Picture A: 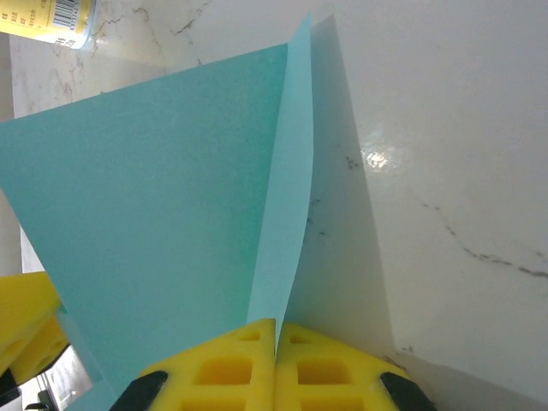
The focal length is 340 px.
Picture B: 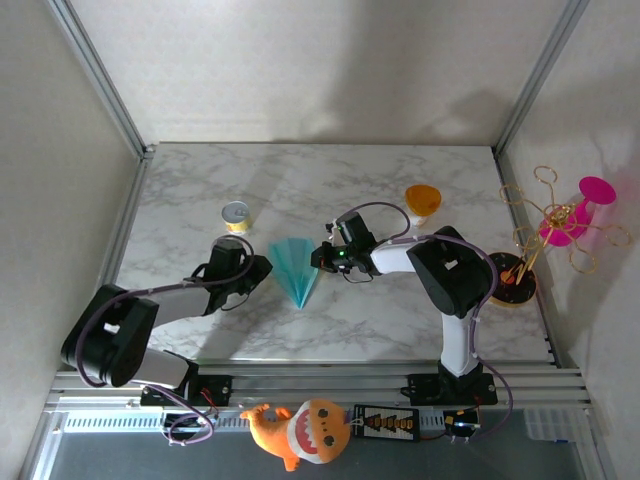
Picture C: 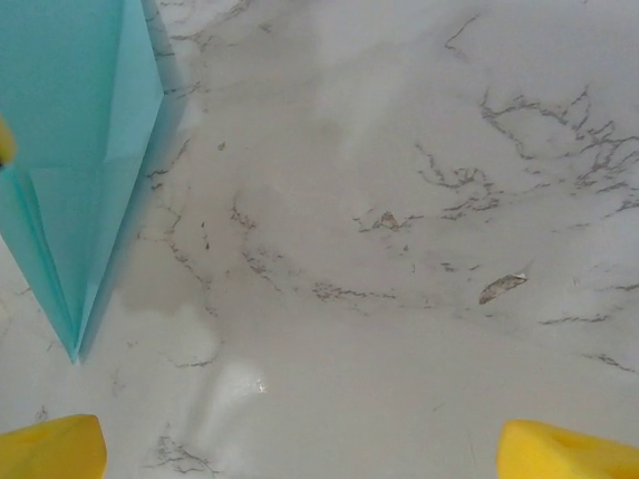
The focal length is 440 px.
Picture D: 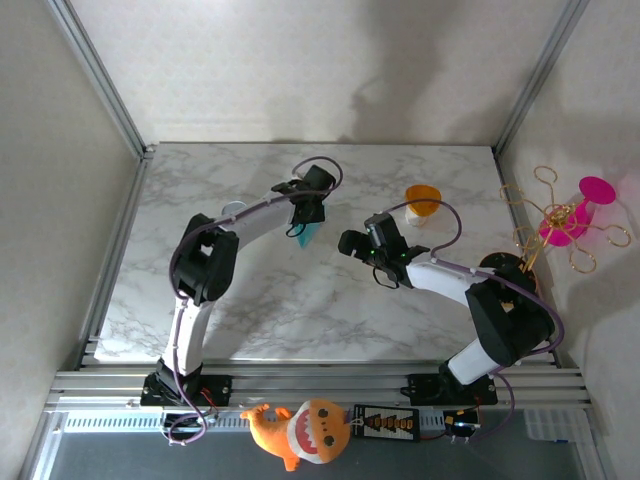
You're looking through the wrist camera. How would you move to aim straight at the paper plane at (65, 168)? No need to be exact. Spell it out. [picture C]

One hundred twenty millimetres to the left, then twenty-seven millimetres up.

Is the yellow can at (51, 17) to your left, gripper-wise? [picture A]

Yes.

